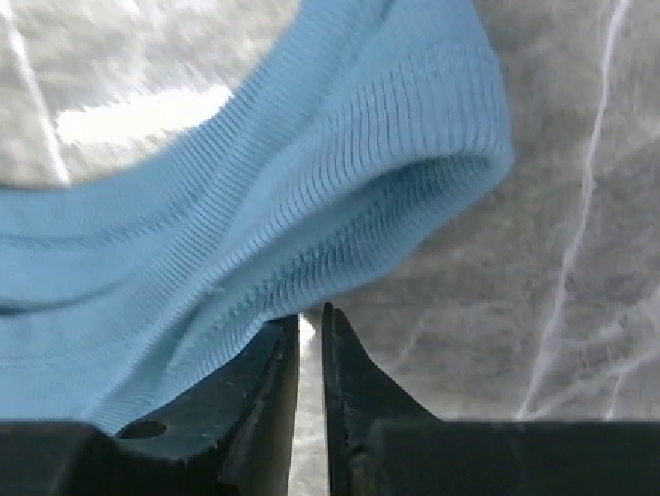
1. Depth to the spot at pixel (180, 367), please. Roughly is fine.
17 cm
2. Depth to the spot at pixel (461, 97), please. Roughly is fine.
12 cm
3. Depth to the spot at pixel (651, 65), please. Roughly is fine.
13 cm
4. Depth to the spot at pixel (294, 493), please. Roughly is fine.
17 cm
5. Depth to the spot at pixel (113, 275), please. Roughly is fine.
16 cm
